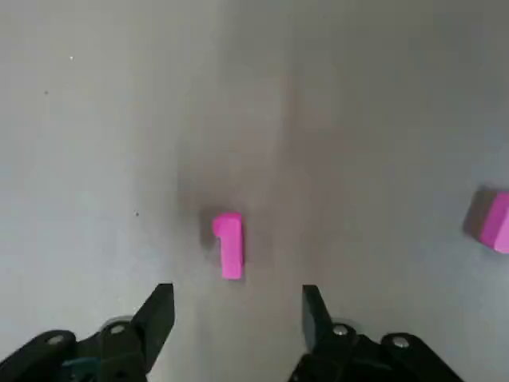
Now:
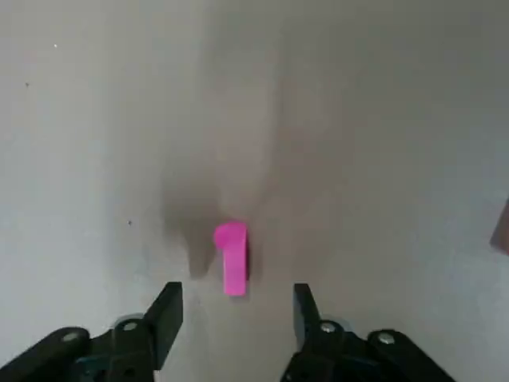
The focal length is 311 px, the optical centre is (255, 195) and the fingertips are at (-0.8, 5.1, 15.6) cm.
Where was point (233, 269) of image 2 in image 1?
[230, 255]
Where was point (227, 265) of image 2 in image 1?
[224, 252]
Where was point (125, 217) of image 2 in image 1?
[133, 209]
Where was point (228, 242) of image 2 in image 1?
[225, 231]
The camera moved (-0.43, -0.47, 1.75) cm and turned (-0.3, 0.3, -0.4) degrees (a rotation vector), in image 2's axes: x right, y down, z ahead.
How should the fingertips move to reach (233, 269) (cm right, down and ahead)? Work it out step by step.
Same point in image 1: (230, 255)
Lens distortion: small
With the camera's turn undone = (230, 255) rotated by (0.3, -0.3, 0.4) degrees = (228, 253)
Shift in y = 253 − 269 = -16 px
Pixels from centre = 253 − 195 = 58 px
Depth = (focal length × move down − pixels from centre × move ahead) / shift = (311 × (-0.47) − 58 × 1.75) / (-16) = (-146.17 − 101.5) / (-16) = -247.67 / (-16) = 15.5 cm
Right of the camera = (x − centre x) × depth / focal length = (233 − 255) × 15.5 / 311 = -1.1 cm
Down from the camera = (y − centre y) × depth / focal length = (269 − 195) × 15.5 / 311 = 3.7 cm
Offset = (right, down, depth) − fingertips = (-1.1, 3.7, 15.5) − (-0.8, 5.1, 15.6) = (-0.3, -1.4, -0.1) cm
If I closed now, would that point be between the fingertips? maybe
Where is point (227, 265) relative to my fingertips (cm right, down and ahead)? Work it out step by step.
Same point in image 1: (224, 252)
Lens distortion: small
With the camera's turn undone = (224, 252) rotated by (0.3, -0.3, 0.4) degrees = (222, 250)
Shift in y = 250 − 265 = -15 px
Pixels from centre = 250 − 195 = 55 px
Depth = (focal length × move down − pixels from centre × move ahead) / shift = (311 × (-0.47) − 55 × 1.75) / (-15) = (-146.17 − 96.25) / (-15) = -242.42 / (-15) = 16.2 cm
Right of the camera = (x − centre x) × depth / focal length = (227 − 255) × 16.2 / 311 = -1.5 cm
Down from the camera = (y − centre y) × depth / focal length = (265 − 195) × 16.2 / 311 = 3.6 cm
Offset = (right, down, depth) − fingertips = (-1.5, 3.6, 16.2) − (-0.8, 5.1, 15.6) = (-0.7, -1.5, 0.6) cm
If I closed now, would that point be between the fingertips? maybe
